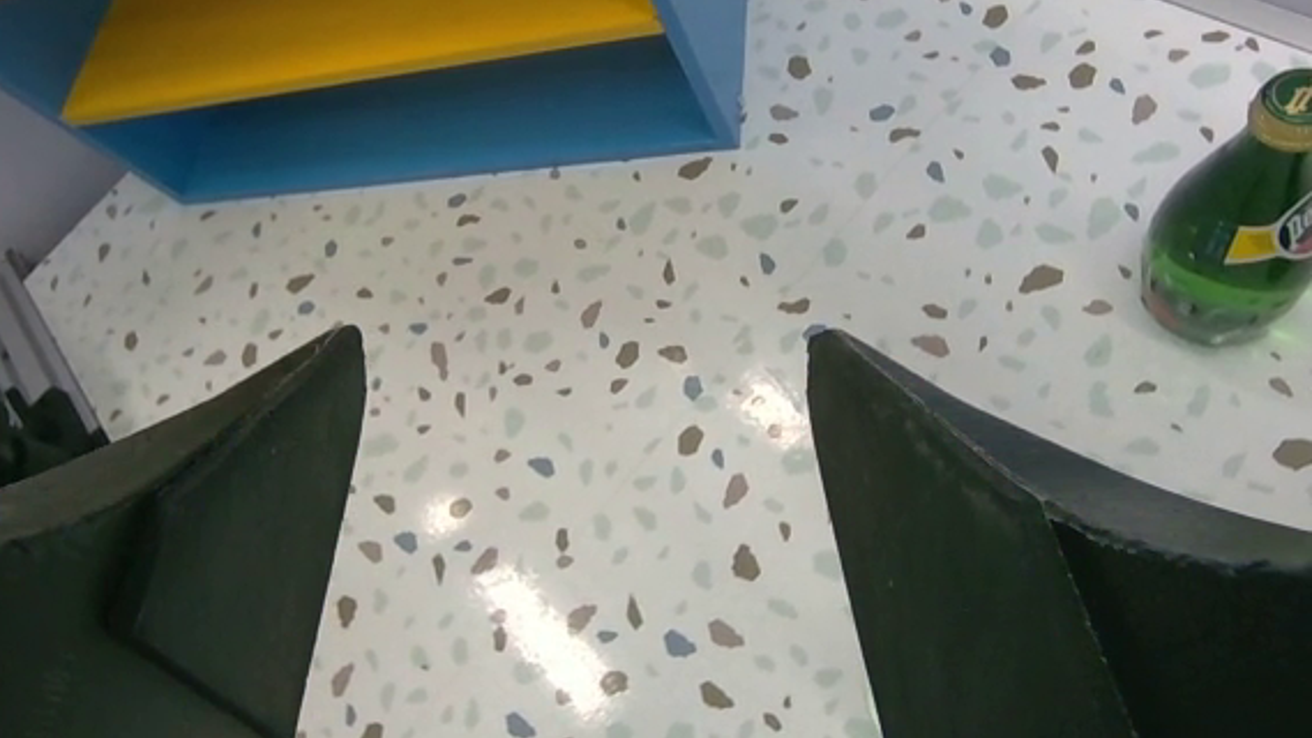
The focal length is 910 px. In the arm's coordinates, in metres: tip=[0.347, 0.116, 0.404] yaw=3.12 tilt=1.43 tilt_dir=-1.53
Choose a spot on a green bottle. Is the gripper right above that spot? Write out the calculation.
Green bottle: pixel (1227, 254)
Going straight down, the gripper lands at: (871, 638)
Error right in the image ≈ 0.180 m
Error up in the image ≈ 0.129 m
Image right, in the arm's axes = (cos(yaw), sin(yaw)) = (cos(3.12), sin(3.12)) = (-1.000, 0.022)
Image up, in the arm's axes = (-sin(yaw), cos(yaw)) = (-0.022, -1.000)
Move = error right · image right + error up · image up = 0.180 · (-1.000, 0.022) + 0.129 · (-0.022, -1.000) = (-0.183, -0.125) m
New position = tip + move = (0.347, 0.116) + (-0.183, -0.125) = (0.164, -0.009) m
Length of the move = √((-0.183)² + (-0.125)²) = 0.222 m
Lined up (within 0.02 m)? 0.222 ≥ 0.02, so no
